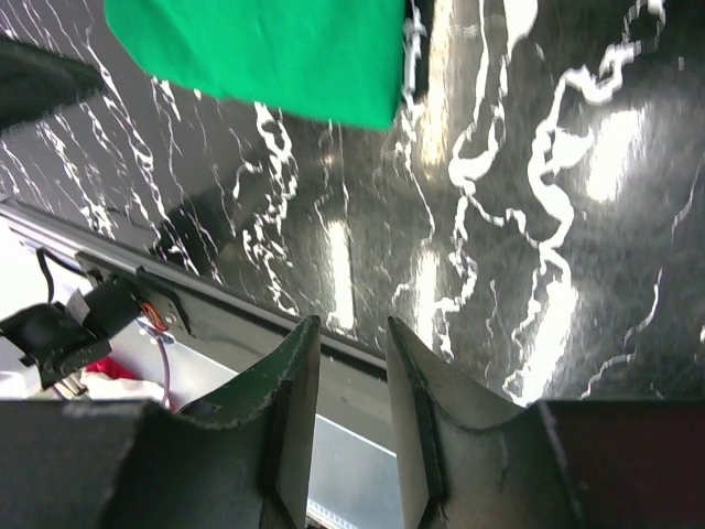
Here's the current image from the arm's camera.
If I'm looking through this camera, how far away is the green shirt seen at <266, 50>? Report lengths in cm. Answer in JSON.
=> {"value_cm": 20.4}
Depth to point <376, 260>, please. Report lengths in cm. Answer in JSON.
=> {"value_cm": 30.1}
Tell me the distance between the camera and point <683, 182>. Report lengths in cm. Answer in JSON.
=> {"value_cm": 17.7}
Give the range difference of point <184, 281> relative to point <388, 241>. Report lengths in cm. Answer in JSON.
=> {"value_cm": 20.2}
What distance is there between the green shirt seen at <266, 50> and point <683, 182>? Report lengths in cm. Answer in JSON.
=> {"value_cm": 19.3}
